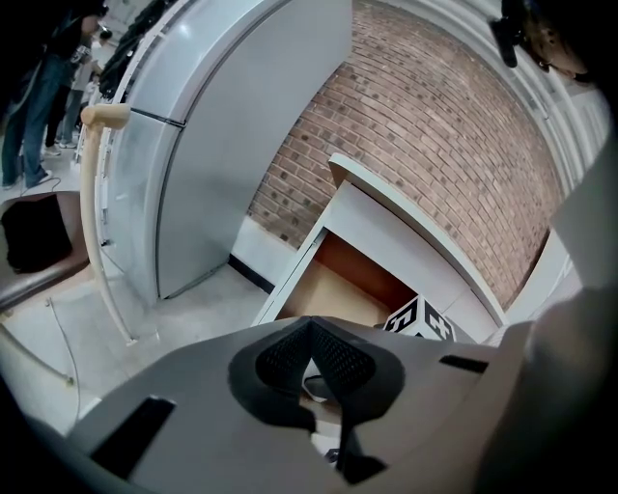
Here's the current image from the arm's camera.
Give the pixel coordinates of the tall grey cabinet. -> [222, 125]
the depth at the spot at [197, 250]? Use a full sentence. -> The spot at [197, 250] is at a depth of 558 millimeters.
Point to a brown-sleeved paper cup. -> I can't answer that: there isn't a brown-sleeved paper cup in the photo.
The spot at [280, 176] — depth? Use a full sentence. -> The depth at the spot at [280, 176] is 745 millimeters.
